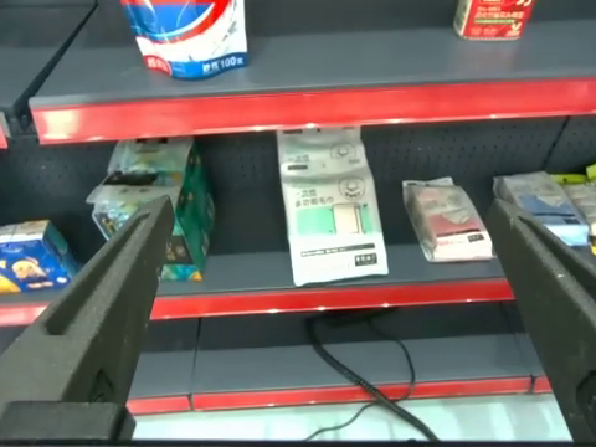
[request] In the actual world, pixel (333, 328) is how far from pixel (180, 327)?
[reply] 417 millimetres
[request] How far does pixel (503, 319) lie from the point of view of this shot?
[reply] 1107 millimetres
[request] Range to pixel (344, 211)?
[reply] 758 millimetres
[request] How far does pixel (465, 381) lie from the point of view of this shot?
[reply] 1002 millimetres
